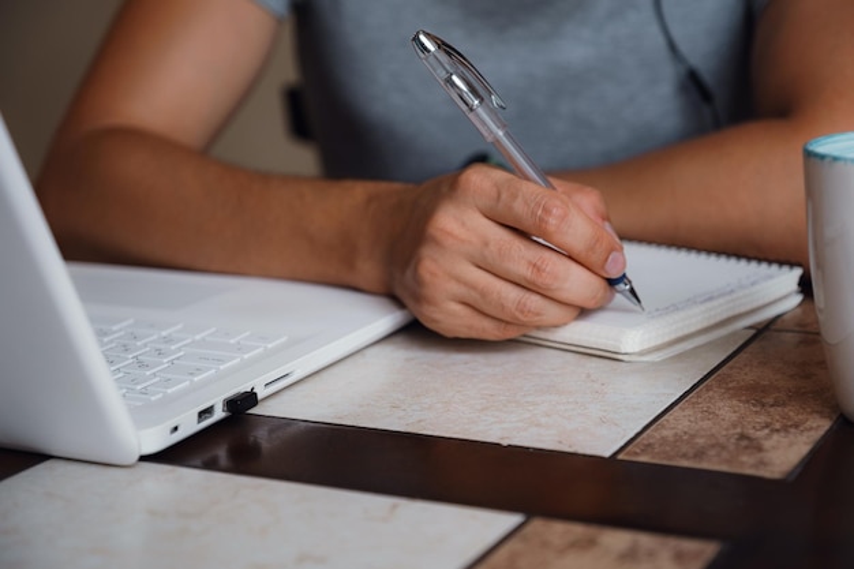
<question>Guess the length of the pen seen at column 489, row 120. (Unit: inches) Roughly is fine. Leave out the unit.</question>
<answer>6</answer>
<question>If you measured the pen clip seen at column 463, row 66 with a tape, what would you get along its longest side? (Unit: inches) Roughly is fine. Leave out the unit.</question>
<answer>2</answer>
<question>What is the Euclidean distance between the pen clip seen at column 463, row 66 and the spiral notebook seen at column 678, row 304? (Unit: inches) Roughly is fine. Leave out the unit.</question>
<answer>6</answer>
